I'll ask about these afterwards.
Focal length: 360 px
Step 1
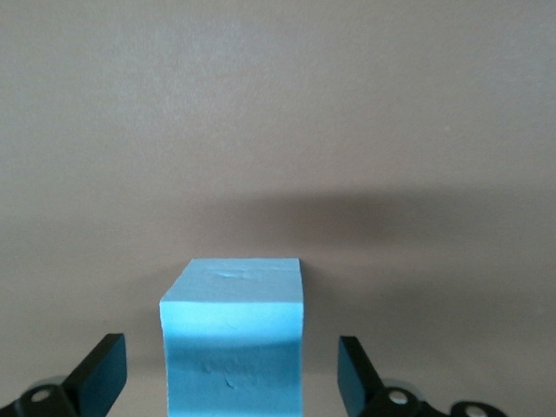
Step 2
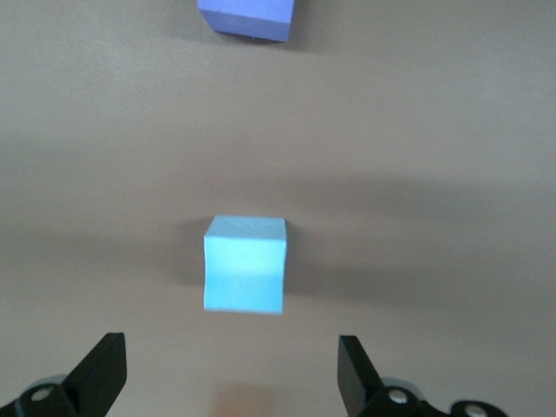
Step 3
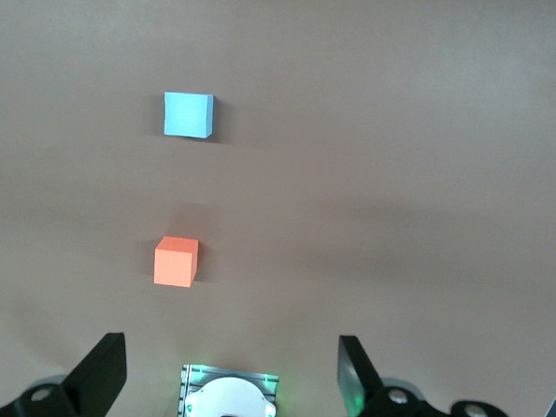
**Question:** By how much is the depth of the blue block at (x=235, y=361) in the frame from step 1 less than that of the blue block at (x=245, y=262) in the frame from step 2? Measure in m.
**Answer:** 0.119 meters

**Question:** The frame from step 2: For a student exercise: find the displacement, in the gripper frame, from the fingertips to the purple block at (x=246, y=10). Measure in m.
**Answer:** 0.003 meters right / 0.179 meters up / 0.085 meters forward

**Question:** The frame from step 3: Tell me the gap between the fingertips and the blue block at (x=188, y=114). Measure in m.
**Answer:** 0.411 meters

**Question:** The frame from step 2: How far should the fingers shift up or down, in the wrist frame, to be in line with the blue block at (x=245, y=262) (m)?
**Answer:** 0.009 meters up

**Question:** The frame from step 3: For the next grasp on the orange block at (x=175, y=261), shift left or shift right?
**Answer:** left

